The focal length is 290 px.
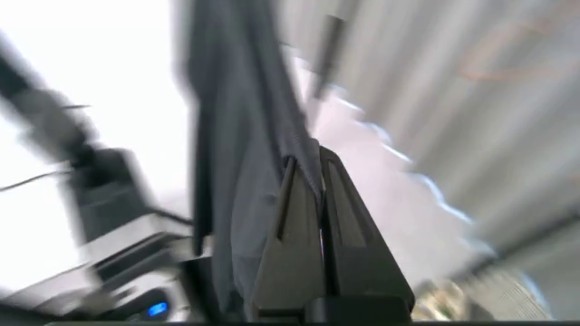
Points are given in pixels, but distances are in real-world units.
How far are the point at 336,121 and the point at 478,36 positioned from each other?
79.1 cm

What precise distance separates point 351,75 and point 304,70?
37.3 centimetres

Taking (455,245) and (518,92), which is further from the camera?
(455,245)

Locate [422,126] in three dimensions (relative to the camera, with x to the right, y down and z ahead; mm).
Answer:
(660, -178, 1424)

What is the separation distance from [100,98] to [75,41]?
0.60 meters

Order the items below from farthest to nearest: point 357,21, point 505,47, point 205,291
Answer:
point 357,21, point 505,47, point 205,291

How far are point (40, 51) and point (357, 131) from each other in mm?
1916

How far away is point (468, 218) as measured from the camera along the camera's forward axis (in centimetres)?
136.0

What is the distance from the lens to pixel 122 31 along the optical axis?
6.301 feet

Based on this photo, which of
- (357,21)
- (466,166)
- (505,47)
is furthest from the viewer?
(357,21)

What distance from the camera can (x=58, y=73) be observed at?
5.267 ft

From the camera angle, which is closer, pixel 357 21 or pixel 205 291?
pixel 205 291

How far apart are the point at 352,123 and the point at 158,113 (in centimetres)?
106.7

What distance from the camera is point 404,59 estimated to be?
140.0 cm

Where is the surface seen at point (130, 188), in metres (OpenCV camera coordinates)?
(-0.332, 0.055, 0.620)

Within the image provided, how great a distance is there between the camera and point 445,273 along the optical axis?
1207mm

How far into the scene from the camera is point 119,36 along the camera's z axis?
6.170ft

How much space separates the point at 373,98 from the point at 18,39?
2.13m

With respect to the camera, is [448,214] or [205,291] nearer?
[205,291]

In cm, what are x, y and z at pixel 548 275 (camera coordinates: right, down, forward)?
(100.5, 43.5, 110.8)

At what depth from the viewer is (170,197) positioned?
1234mm

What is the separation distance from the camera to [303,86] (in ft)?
6.07

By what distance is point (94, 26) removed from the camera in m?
1.92
